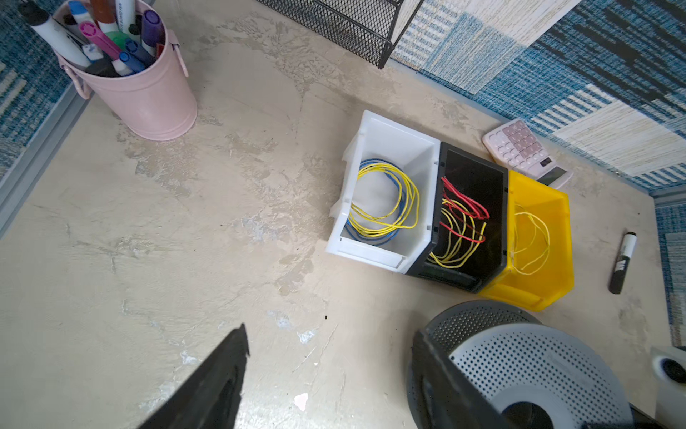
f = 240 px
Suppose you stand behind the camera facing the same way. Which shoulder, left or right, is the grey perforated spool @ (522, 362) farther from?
left
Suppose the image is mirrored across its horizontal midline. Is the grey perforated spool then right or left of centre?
right
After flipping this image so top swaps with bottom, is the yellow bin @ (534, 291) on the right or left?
right
